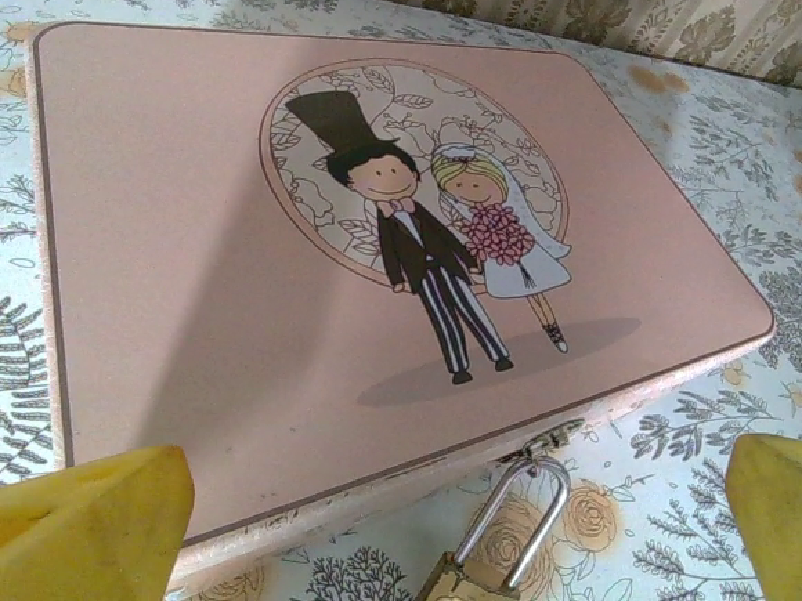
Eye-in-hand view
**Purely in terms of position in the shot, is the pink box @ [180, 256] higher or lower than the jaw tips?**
In the shot, the pink box @ [180, 256] appears higher than the jaw tips.

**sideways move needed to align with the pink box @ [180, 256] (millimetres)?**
Just about 74 millimetres left.

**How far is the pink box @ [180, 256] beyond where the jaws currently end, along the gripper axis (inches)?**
2.5 inches in the pointing direction.

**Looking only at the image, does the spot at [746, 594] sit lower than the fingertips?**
Yes.

